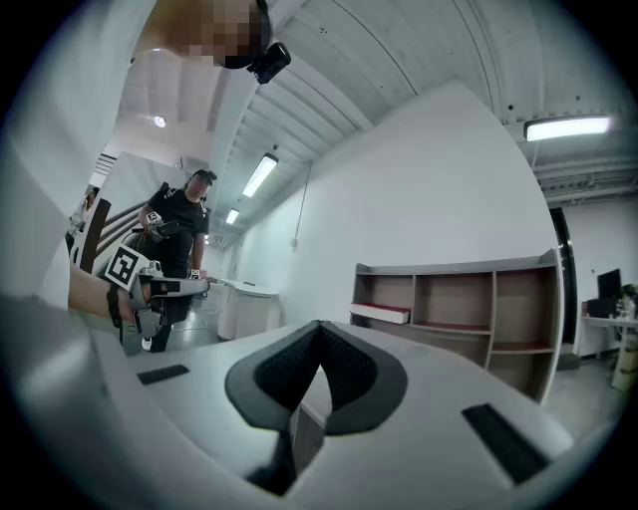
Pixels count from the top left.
Are the camera and the surface at (431, 257) separated by more than 1.3 m? Reply YES or NO.
Answer:
NO.
In this picture, how far from the camera is the spot at (380, 313)? Give it in meters.
Answer:
0.60 m.
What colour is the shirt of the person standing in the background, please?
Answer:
Black
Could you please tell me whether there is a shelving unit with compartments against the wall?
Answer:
Yes, a shelving unit with several compartments stands against the wall.
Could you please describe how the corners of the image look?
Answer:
The corners are darkened by the round edge of a wide-angle, fisheye-style view.
Estimate, in the real 3D scene, the distance from the surface at (351, 287) to the spot at (380, 313). Give it in meters.
Answer:
0.41 m.
Need to know how much deeper the surface at (272, 255) is than the surface at (336, 211). Give it in meters.
Answer:
0.97 m.
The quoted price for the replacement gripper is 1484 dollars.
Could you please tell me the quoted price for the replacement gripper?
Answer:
The quoted price for the replacement gripper is 1484 dollars.
